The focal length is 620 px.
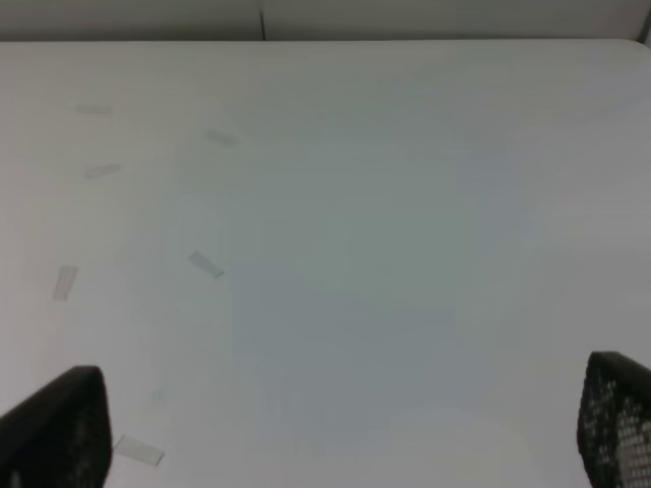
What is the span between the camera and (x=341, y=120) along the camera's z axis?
58.0cm

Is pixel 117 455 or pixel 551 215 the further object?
pixel 551 215

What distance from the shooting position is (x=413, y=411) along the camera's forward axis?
1.303 feet

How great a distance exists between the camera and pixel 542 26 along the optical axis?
665 millimetres

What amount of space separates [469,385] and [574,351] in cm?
7.9

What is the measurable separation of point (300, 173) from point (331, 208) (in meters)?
0.05

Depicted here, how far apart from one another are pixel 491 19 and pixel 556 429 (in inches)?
17.59

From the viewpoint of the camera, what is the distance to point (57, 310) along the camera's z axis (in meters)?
0.45

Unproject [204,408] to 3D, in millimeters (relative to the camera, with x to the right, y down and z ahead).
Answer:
(-79, 105, 400)

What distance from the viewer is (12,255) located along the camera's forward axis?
479 millimetres

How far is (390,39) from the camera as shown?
0.68 m

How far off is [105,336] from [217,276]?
0.09m

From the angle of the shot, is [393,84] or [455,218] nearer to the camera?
[455,218]

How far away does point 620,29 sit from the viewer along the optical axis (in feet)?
2.18

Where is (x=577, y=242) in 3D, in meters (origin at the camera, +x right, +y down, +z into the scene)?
(0.193, -0.002, 0.484)

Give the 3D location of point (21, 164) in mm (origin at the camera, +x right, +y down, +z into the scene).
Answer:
(-265, -70, 542)

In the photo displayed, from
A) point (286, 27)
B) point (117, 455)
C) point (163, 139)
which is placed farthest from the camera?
point (286, 27)

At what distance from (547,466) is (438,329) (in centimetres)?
10.9

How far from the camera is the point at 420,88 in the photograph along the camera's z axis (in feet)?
2.00

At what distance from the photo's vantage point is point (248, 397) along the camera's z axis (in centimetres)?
40.5

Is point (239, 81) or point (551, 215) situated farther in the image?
point (239, 81)

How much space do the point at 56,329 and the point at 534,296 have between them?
0.34 m

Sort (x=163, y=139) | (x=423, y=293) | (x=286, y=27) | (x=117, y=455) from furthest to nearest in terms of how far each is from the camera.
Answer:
1. (x=286, y=27)
2. (x=163, y=139)
3. (x=423, y=293)
4. (x=117, y=455)
